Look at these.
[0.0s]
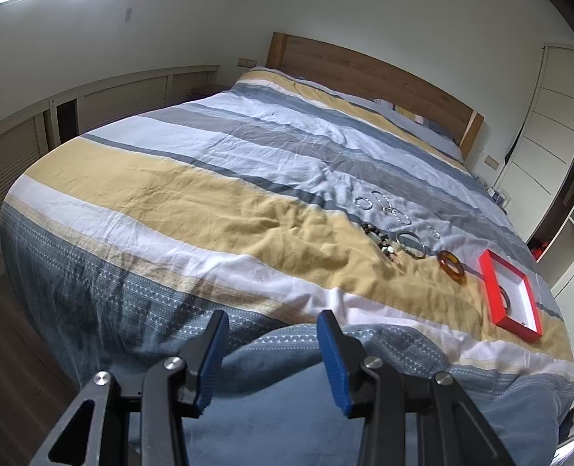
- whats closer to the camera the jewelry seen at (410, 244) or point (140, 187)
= point (140, 187)
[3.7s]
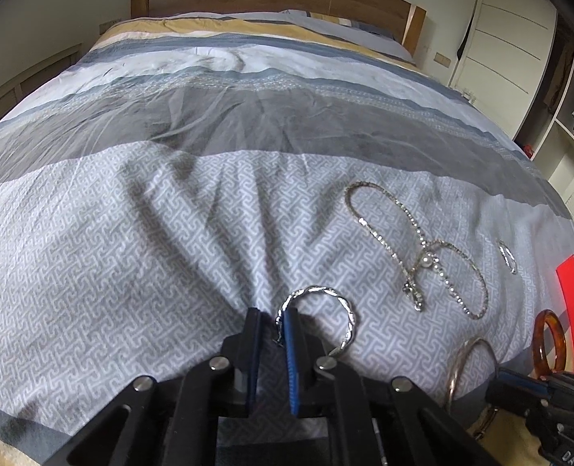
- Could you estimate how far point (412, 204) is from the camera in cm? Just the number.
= 16.7
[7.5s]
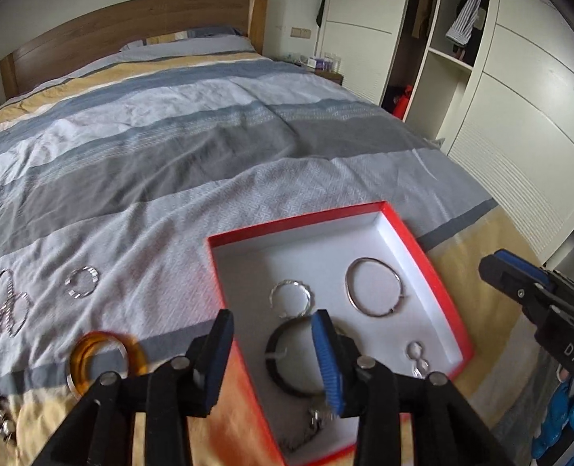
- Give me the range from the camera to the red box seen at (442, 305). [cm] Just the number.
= 21.4
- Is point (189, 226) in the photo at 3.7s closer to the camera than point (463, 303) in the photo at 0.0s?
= yep
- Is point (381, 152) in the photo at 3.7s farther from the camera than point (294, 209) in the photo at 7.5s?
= nope
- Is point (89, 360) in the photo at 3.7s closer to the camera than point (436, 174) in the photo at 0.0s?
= yep
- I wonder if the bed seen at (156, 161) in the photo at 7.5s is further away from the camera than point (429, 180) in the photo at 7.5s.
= nope
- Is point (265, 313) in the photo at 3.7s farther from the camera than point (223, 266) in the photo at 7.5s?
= nope
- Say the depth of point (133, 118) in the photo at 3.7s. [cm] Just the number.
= 18.7
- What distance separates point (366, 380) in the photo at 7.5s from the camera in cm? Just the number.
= 6.5
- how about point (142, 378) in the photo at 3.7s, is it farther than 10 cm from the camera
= nope
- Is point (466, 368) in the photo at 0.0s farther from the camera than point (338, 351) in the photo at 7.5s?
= yep
